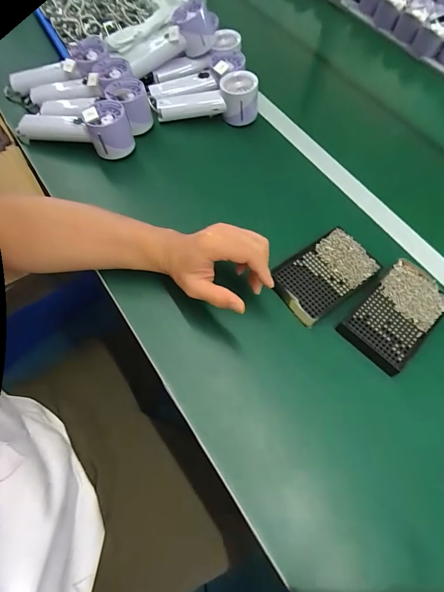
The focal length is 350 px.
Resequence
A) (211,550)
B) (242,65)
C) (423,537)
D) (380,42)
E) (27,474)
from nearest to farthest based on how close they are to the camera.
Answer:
(27,474) → (423,537) → (211,550) → (242,65) → (380,42)

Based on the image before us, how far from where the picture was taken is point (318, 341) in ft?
1.616

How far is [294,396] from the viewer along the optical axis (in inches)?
20.74

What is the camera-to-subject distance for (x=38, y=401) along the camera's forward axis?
526 mm

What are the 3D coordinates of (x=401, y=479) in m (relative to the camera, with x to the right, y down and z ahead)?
(0.246, 0.251, 0.475)

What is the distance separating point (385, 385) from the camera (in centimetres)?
48.9

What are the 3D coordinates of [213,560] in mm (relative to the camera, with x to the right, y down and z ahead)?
(-12, 374, 490)

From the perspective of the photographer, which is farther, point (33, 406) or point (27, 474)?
point (33, 406)

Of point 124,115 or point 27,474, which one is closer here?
point 27,474

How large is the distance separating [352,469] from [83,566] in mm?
363

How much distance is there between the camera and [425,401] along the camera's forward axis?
47.1cm

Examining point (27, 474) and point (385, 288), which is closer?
point (27, 474)

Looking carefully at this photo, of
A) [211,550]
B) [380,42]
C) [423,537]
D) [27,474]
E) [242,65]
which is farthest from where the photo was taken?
[380,42]

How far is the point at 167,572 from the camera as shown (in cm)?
48.2

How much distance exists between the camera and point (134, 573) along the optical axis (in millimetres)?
478

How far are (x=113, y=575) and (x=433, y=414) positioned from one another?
0.487 meters

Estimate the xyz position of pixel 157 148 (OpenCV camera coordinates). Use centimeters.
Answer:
(-11.1, -25.5, 59.6)

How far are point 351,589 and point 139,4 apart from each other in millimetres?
1043

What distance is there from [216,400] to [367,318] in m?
0.256

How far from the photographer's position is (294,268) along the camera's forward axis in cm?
47.2

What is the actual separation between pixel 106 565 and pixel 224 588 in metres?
0.620

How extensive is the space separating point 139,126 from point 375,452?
623 millimetres

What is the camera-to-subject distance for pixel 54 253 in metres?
0.432
